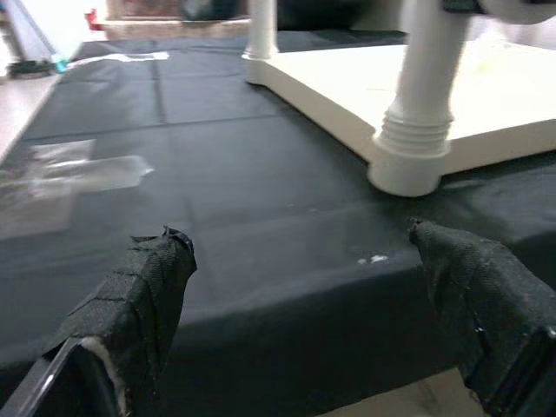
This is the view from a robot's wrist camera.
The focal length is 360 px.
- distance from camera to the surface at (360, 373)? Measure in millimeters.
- That's 215 mm.
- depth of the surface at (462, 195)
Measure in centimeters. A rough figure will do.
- The depth is 28 cm.
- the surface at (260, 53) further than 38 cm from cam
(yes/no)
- yes
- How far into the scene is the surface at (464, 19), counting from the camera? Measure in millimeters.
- Its depth is about 210 mm.
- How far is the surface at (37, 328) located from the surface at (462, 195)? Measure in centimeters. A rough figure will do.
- Straight line: 29 cm.
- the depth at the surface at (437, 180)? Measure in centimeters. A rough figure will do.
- 27 cm from the camera.
